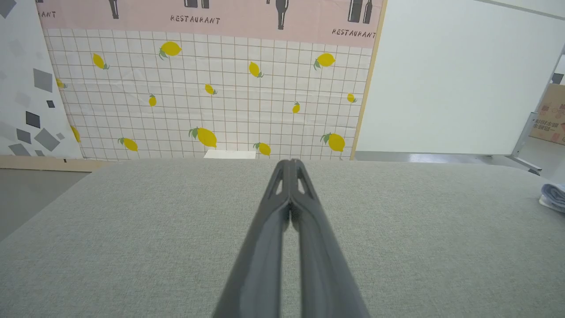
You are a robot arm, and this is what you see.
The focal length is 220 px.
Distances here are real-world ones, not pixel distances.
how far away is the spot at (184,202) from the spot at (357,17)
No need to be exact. 87 cm.
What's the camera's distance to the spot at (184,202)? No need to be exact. 32 cm.
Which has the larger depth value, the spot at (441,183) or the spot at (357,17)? The spot at (357,17).
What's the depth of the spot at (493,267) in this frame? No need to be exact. 24 cm.
